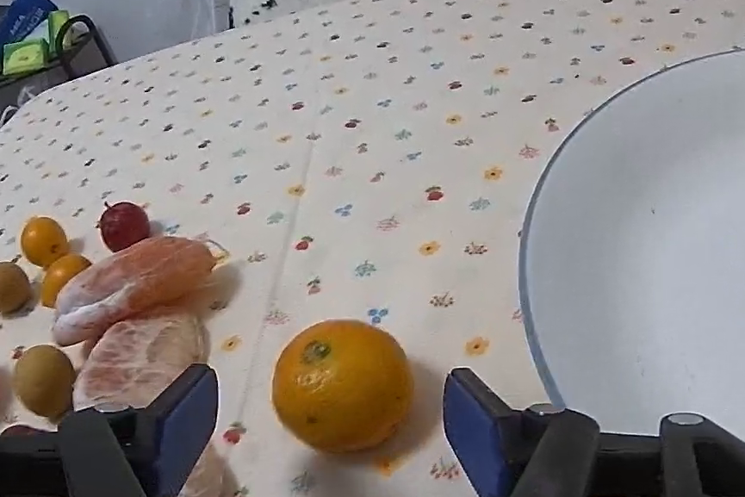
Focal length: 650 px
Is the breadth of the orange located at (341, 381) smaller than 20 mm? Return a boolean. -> False
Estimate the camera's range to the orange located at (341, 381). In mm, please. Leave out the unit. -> 168
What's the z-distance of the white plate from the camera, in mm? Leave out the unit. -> 195
